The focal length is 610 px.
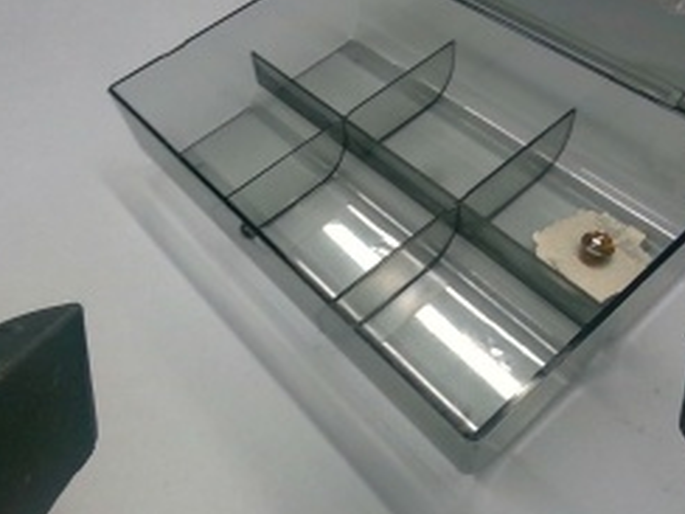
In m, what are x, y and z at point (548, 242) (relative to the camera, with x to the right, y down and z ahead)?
(0.073, -0.005, 0.217)

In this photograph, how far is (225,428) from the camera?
0.635 ft

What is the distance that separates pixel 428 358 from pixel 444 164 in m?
0.085

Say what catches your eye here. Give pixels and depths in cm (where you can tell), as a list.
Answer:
- brown bead [593,248]: 21.3 cm
- clear grey compartment box [442,217]

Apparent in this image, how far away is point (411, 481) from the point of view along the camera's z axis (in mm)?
177

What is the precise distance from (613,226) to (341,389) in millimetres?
112

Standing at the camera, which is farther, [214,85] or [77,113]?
[77,113]

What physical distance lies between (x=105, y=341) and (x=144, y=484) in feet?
0.187

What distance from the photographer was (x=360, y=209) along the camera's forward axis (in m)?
0.237

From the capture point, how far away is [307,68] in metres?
0.292

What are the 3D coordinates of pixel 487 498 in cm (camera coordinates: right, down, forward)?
(4.1, 6.9, 17.2)

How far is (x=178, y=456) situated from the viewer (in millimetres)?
190

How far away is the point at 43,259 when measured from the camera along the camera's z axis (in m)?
0.244

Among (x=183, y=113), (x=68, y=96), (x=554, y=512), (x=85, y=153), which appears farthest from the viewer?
(x=68, y=96)

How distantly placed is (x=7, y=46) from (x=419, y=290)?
0.898 feet

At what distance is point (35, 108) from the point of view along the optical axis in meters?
0.301

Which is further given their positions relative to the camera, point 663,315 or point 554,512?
point 663,315

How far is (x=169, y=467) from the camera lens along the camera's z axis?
188 mm
